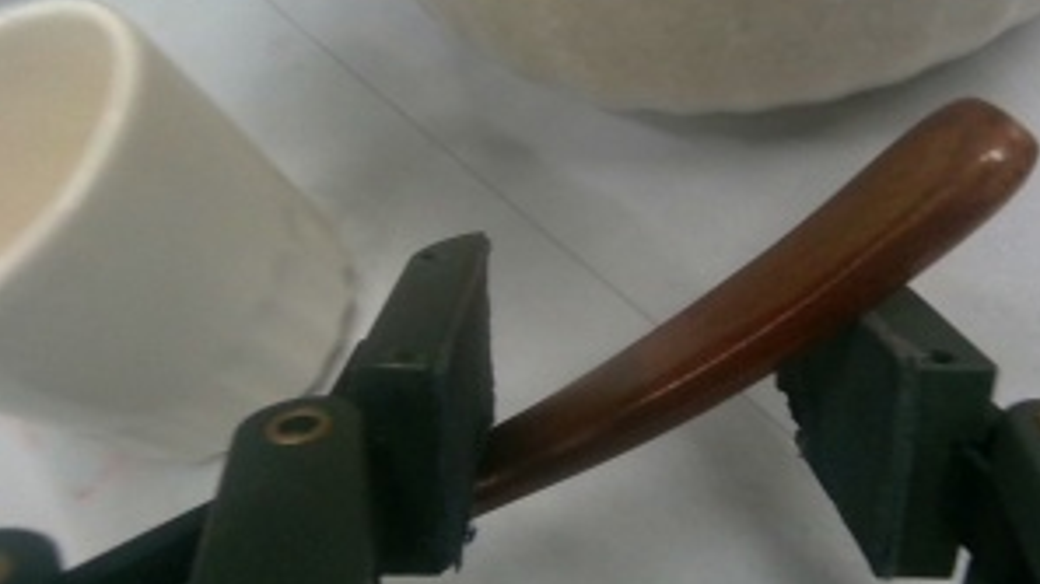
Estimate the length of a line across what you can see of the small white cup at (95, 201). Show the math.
True size ≈ 6.1 cm
Opposite edges: (33, 412), (144, 37)
Size in pixels = sqrt((144 - 33)^2 + (412 - 37)^2) = 391 px
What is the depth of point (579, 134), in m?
0.169
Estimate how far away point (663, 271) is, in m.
0.147
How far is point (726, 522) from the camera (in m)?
0.123
